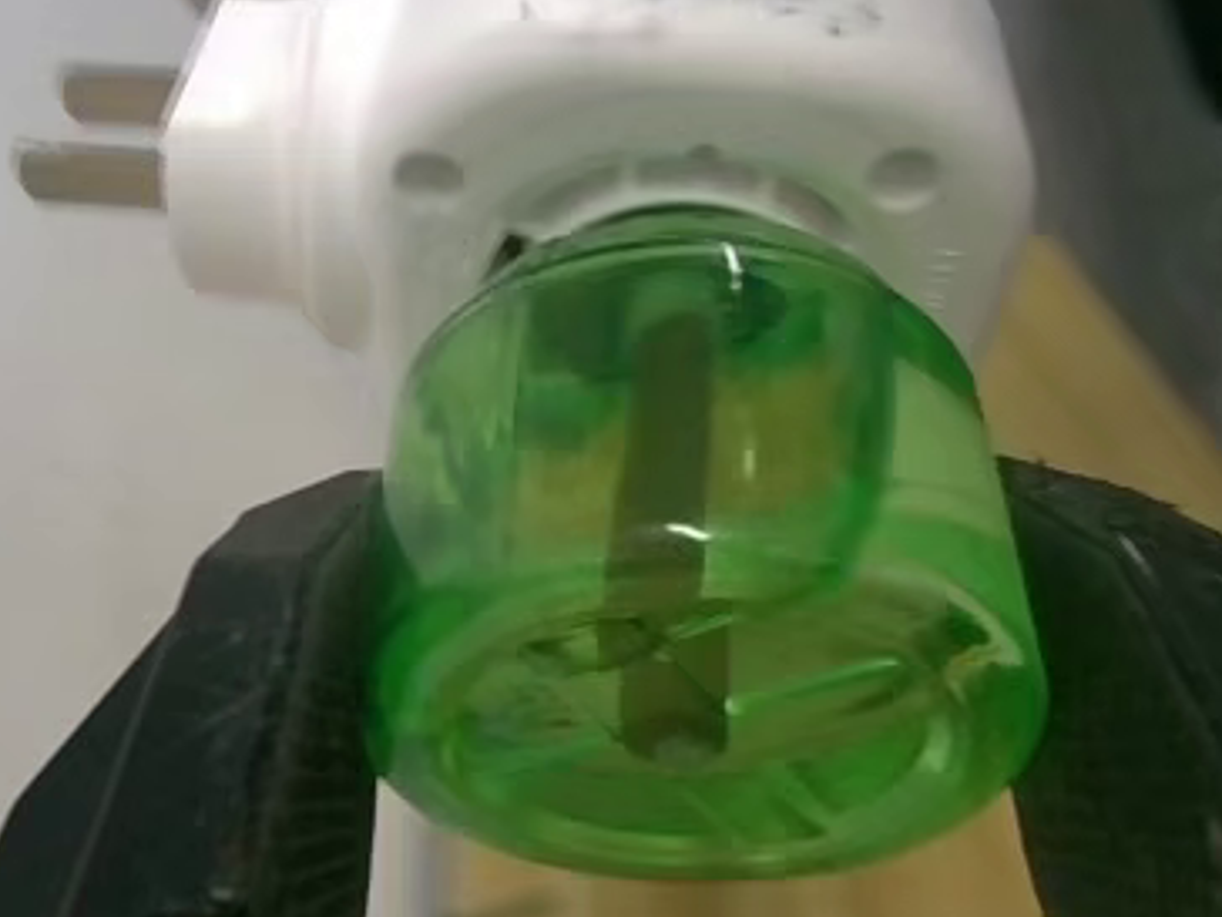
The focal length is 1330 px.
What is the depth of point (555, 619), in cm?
7.4
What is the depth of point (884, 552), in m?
0.073
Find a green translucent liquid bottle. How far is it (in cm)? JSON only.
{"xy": [710, 633], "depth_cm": 7.5}
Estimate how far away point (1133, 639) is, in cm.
7.2
